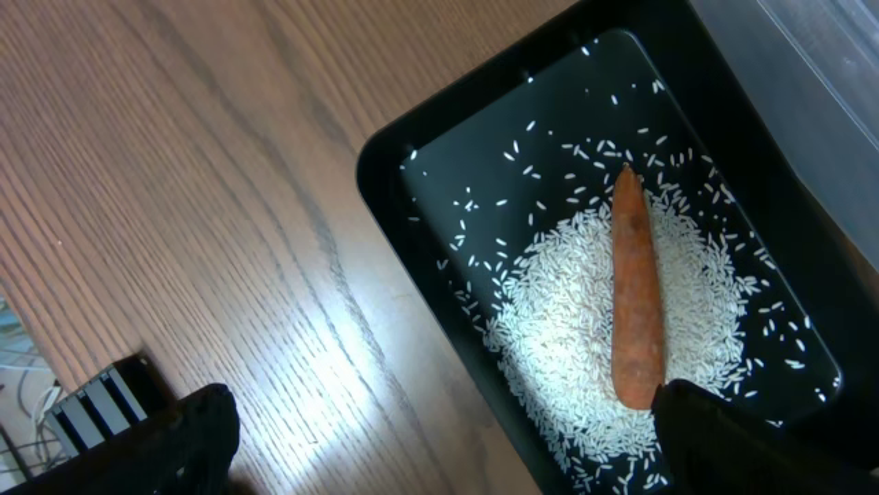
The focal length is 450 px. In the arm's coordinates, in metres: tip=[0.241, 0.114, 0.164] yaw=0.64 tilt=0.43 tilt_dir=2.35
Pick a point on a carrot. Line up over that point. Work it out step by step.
Carrot: at (639, 332)
Where the gripper would land: (459, 297)
Offset right in the image ~ 0.095 m
Offset up in the image ~ -0.013 m
Image right, in the arm's axes = (cos(yaw), sin(yaw)) = (cos(0.64), sin(0.64)) = (0.802, 0.597)
Image up, in the arm's axes = (-sin(yaw), cos(yaw)) = (-0.597, 0.802)
Move = offset right * image right + offset up * image up = 0.095 * (0.802, 0.597) + (-0.013) * (-0.597, 0.802) = (0.084, 0.046) m
Target = tip + move = (0.241, 0.114) + (0.084, 0.046) = (0.325, 0.160) m
Length of the move = sqrt(0.084**2 + 0.046**2) = 0.096 m
Lined up before moving (within 0.02 m)? 0.096 >= 0.02, so no
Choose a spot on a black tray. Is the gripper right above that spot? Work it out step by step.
Black tray: at (462, 160)
Where the gripper would land: (459, 297)
Offset right in the image ~ 0.001 m
Offset up in the image ~ 0.080 m
Image right, in the arm's axes = (cos(yaw), sin(yaw)) = (cos(0.64), sin(0.64)) = (0.802, 0.597)
Image up, in the arm's axes = (-sin(yaw), cos(yaw)) = (-0.597, 0.802)
Move = offset right * image right + offset up * image up = 0.001 * (0.802, 0.597) + 0.080 * (-0.597, 0.802) = (-0.047, 0.065) m
Target = tip + move = (0.241, 0.114) + (-0.047, 0.065) = (0.194, 0.179) m
Length of the move = sqrt((-0.047)**2 + 0.065**2) = 0.080 m
Lined up (within 0.02 m)? 0.080 >= 0.02, so no
